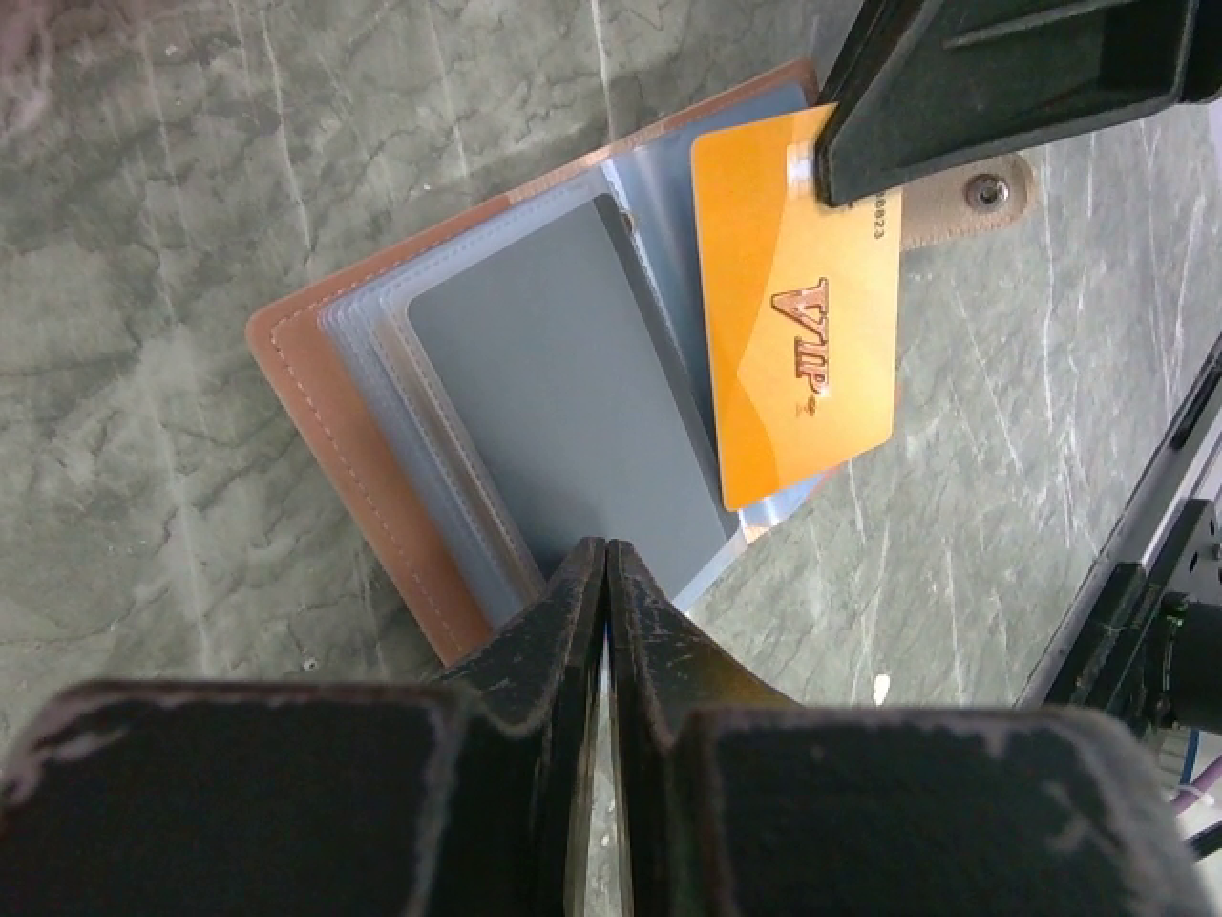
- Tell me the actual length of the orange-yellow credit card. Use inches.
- Tip to tip, the orange-yellow credit card measures about 3.3 in.
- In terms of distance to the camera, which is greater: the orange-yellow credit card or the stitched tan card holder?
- Of the orange-yellow credit card and the stitched tan card holder, the one sitting further away is the orange-yellow credit card.
